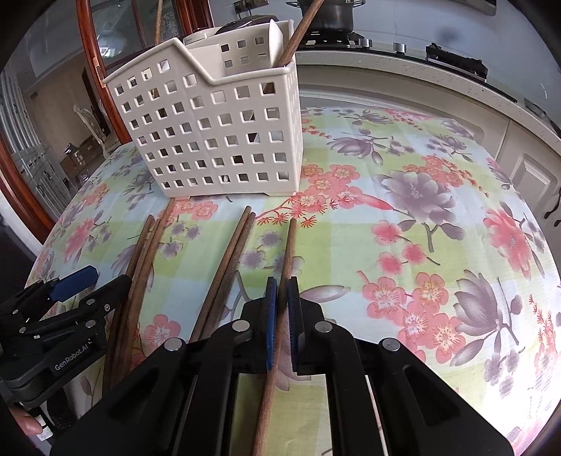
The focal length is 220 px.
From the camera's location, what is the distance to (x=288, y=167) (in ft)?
0.527

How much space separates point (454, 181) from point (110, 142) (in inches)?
107.57

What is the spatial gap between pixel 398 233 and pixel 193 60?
187 millimetres

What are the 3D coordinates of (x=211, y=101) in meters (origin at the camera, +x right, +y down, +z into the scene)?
(-0.047, -0.087, 0.121)

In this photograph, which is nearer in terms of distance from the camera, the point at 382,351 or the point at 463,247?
the point at 382,351

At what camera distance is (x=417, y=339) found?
98 mm

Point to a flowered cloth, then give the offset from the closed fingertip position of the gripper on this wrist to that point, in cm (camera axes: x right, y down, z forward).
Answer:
[420, 210], offset (11.9, -5.5, 3.0)

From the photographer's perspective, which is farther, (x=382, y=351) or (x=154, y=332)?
(x=154, y=332)

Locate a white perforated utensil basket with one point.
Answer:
(217, 137)

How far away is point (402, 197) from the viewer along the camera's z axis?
0.561ft

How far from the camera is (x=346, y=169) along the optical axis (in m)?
0.204

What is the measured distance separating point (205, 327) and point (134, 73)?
0.187 m

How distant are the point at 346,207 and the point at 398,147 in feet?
0.449

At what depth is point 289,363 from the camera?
0.104m

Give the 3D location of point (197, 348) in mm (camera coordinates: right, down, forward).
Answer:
(-33, 45, 70)

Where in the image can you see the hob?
(332,41)

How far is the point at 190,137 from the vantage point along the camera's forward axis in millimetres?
146

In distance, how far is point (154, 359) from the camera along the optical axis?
5.6cm

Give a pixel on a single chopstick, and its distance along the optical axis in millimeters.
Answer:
(288,245), 151 millimeters

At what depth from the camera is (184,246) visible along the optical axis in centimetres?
16.8

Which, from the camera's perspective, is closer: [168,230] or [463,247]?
[463,247]
